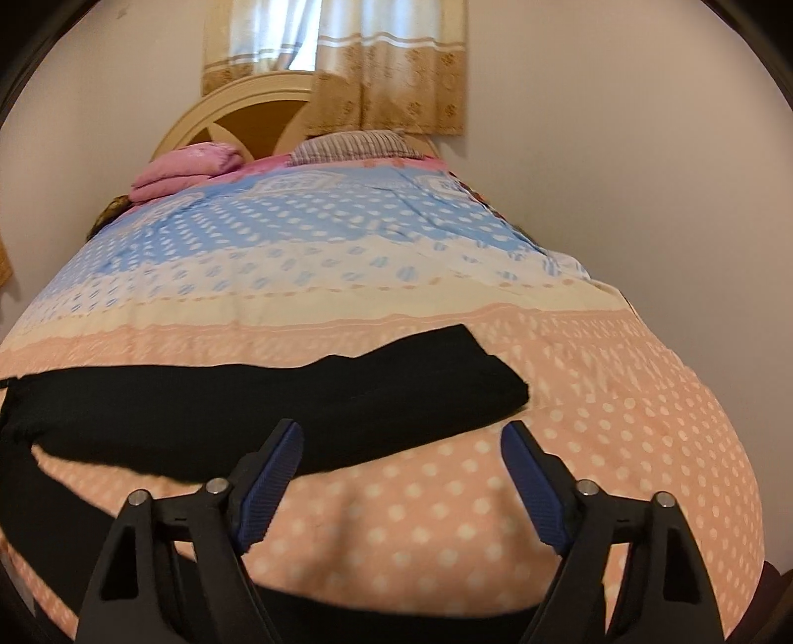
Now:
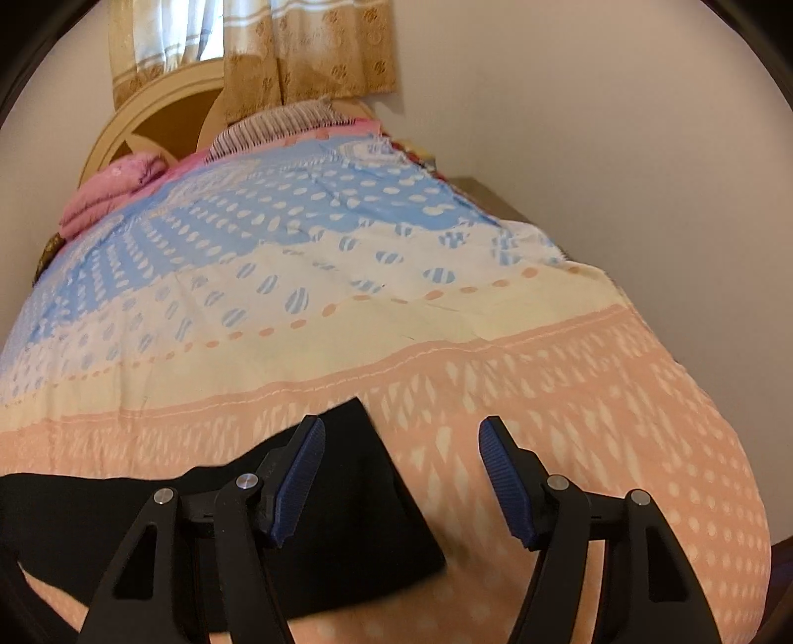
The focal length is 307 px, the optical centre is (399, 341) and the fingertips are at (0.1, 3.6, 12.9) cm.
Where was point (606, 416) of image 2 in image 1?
[614, 355]
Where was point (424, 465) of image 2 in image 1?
[507, 359]
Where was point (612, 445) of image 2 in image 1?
[619, 368]
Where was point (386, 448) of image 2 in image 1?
[483, 349]
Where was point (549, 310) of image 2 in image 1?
[580, 303]
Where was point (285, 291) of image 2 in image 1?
[396, 266]
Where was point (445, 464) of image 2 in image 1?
[519, 361]
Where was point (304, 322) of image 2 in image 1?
[413, 286]
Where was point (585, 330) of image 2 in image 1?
[602, 317]
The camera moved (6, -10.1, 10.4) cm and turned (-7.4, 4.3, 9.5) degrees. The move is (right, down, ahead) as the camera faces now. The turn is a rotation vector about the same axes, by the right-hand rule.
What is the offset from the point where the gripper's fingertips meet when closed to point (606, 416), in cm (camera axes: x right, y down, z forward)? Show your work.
Same point in image 1: (614, 355)
Lens distortion: too large to triangulate
Depth by eye: about 16.1 cm
Right of the camera: about 13.5 cm
Down from the camera: about 4.9 cm
From the fingertips = (right, down, depth) - fingertips = (13.5, 4.9, 16.1) - (0.1, 3.6, 12.9) = (13.4, 1.3, 3.2) cm
Between the fingers? no
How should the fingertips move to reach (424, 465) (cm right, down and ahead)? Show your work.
Same point in image 1: (507, 359)
Lens distortion: small
Without the rotation = (507, 359) rotated by (7.4, -4.3, -9.5) degrees = (480, 304)
Shift in y = 304 - 465 = -161 px
Pixels from centre = 304 - 341 = -37 px
Depth = (focal length * move down - pixels from centre * move ahead) / shift = (307 * (-10.1) - (-37) * 10.4) / (-161) = (-3100.7 - (-384.8)) / (-161) = -2715.9 / (-161) = 16.9 cm
Right of the camera: about 1.5 cm
Down from the camera: about 7.2 cm
From the fingertips = (right, down, depth) - fingertips = (1.5, 7.2, 16.9) - (0.1, 3.6, 12.9) = (1.4, 3.6, 4.0) cm
Between the fingers? no
